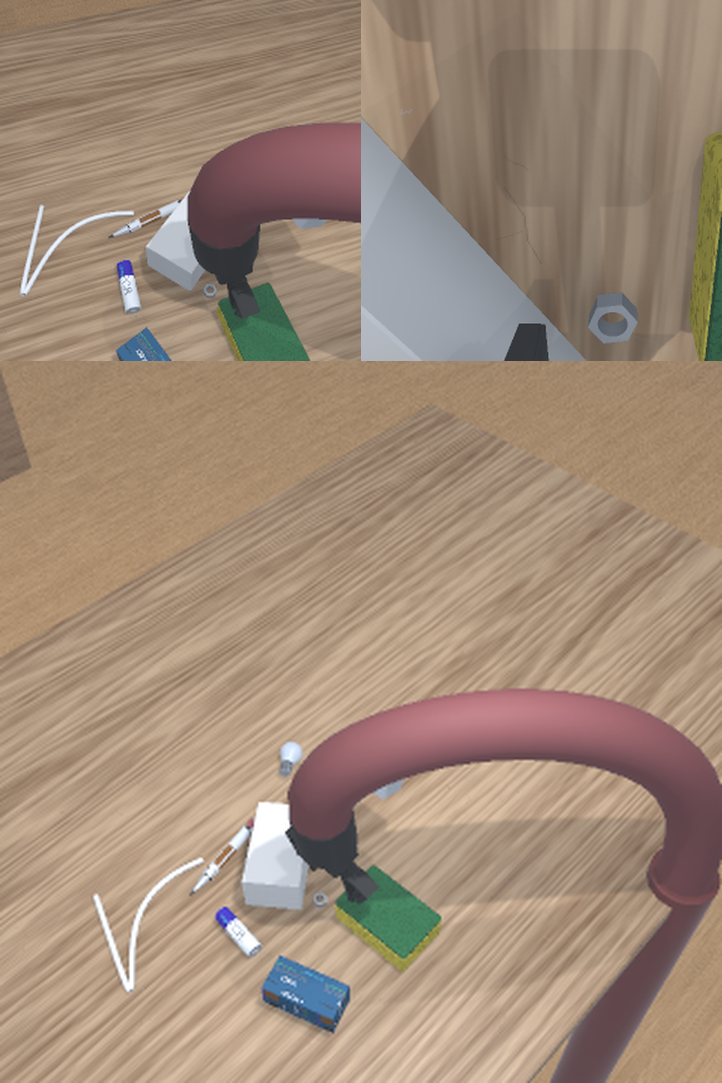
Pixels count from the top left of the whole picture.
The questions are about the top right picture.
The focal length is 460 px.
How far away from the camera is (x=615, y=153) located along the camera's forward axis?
5.95 inches

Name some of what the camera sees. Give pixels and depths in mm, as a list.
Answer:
- nut (612, 328): 170 mm

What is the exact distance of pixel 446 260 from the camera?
0.150 m

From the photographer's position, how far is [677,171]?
149 mm

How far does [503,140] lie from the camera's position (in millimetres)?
156

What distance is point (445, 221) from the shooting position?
162 millimetres

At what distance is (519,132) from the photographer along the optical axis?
0.155m

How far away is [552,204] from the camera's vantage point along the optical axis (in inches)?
6.33

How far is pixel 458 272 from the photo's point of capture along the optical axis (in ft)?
0.495
